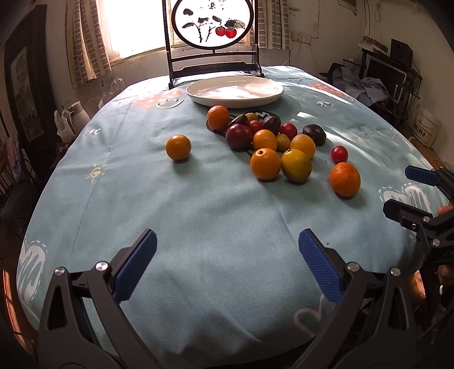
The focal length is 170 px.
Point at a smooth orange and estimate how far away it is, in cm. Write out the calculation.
Location: (265, 160)
Endpoints: (249, 163), (281, 163)
Size in pixels = 281 - 249 = 32 px
True size ~ 3.7 cm
Depth = focal length * true size / size in pixels = 170 * 3.7 / 32 = 19.7 cm
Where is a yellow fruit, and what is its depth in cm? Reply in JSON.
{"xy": [297, 165], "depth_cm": 19.0}
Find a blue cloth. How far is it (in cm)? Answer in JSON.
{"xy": [227, 290], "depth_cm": 11.7}
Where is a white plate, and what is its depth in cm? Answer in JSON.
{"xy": [229, 91], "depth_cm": 44.7}
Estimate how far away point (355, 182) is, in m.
0.168
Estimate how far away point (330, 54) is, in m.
1.036
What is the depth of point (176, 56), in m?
0.978
